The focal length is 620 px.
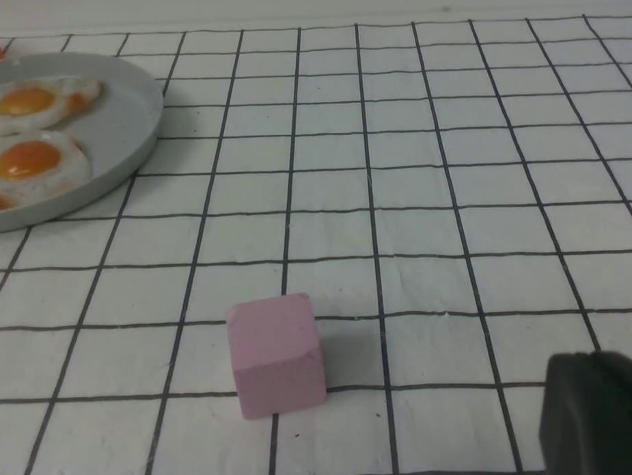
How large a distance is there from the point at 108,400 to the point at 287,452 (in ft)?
0.27

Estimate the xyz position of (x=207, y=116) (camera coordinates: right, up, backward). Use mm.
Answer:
(-75, 84, -436)

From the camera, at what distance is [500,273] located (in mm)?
308

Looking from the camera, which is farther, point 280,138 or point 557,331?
point 280,138

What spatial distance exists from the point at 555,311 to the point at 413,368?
7.6 centimetres

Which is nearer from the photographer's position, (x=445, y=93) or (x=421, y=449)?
(x=421, y=449)

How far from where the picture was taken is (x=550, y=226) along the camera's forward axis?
33.3cm

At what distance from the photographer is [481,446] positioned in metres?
0.24

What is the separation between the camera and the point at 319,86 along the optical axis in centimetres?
45.8

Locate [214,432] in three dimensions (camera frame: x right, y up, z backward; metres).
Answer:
(-0.041, -0.080, -0.254)

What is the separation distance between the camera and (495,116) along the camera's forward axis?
0.42 m

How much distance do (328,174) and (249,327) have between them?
155 mm

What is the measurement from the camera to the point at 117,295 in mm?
313

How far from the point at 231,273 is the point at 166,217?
6.3 cm

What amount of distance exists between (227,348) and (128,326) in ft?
0.17

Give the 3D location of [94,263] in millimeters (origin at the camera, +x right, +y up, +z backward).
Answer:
(-116, -14, -331)

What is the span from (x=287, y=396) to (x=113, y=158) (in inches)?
8.50

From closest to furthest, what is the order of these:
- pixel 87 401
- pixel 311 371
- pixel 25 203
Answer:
pixel 311 371, pixel 87 401, pixel 25 203

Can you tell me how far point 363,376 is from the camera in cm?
26.8

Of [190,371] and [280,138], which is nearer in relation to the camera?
[190,371]

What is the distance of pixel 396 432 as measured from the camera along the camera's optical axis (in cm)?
24.7

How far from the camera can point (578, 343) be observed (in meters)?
0.27

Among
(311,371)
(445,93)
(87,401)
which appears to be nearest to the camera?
(311,371)
